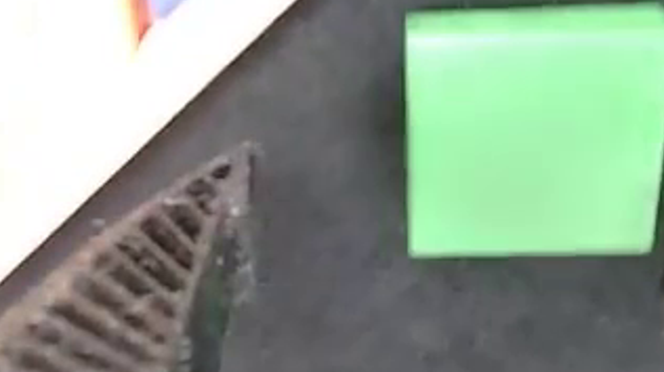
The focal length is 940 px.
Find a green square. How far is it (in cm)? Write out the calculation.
Pixel: (536, 127)
Opposite edges: (540, 7), (544, 255)
Size in the image = √((544 − 540)² + (255 − 7)²) = 248 px
Real size ≈ 3.5 cm
Distance from the camera = focal length × real size / size in the image = 940 × 3.5 / 248 = 13.3 cm
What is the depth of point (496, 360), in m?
0.158
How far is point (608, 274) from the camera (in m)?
0.150
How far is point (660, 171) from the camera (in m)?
0.128
